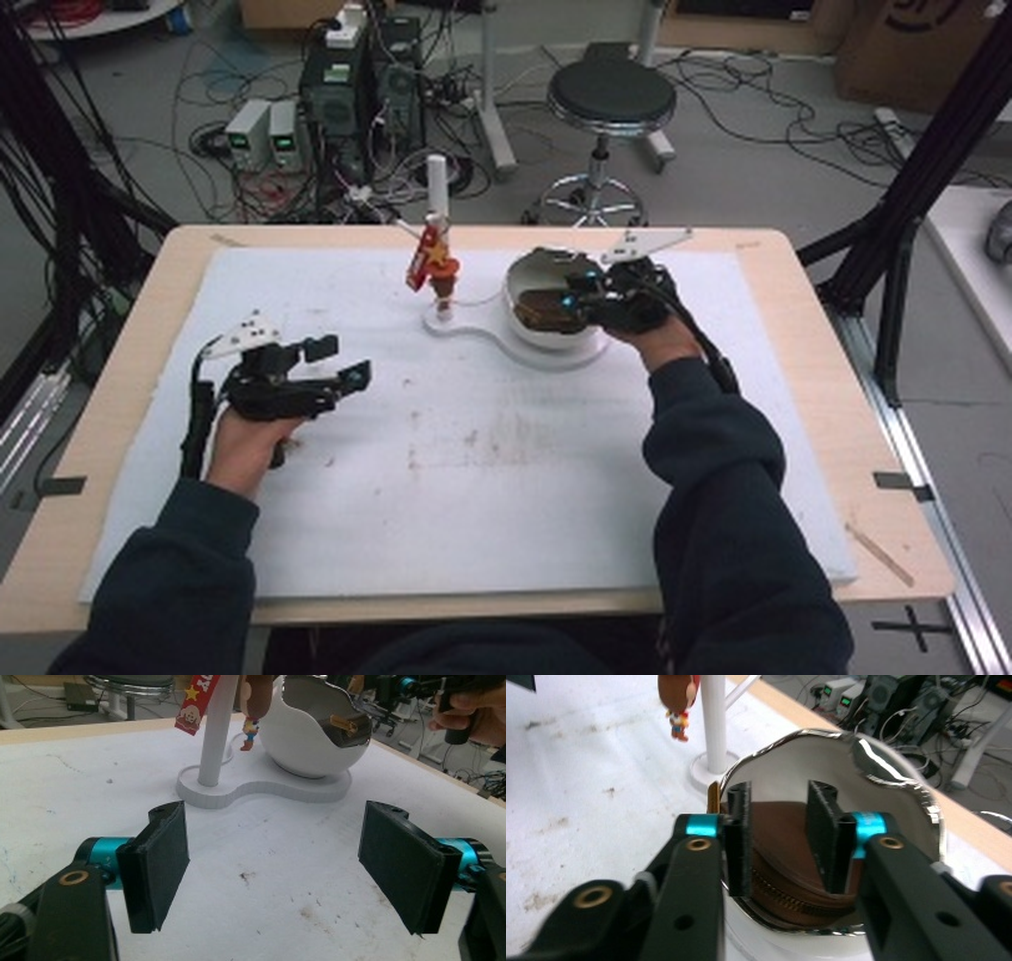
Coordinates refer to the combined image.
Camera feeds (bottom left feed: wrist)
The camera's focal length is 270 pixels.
How far away from the viewer does the bowl near (298, 747) sit? Answer in inches. Digits only.
11.1
Which of the two, point (19, 891) or point (409, 810), is further from the camera?
point (409, 810)
Seen from the camera, which is farther off, point (37, 810) or point (193, 942)?
point (37, 810)
Determine whether point (441, 952) is positioned at a distance of less than 3 inches from the camera. Reply YES or NO.
NO
Tell me the distance from the camera to point (268, 950). Answer in inches. Digits only.
6.4
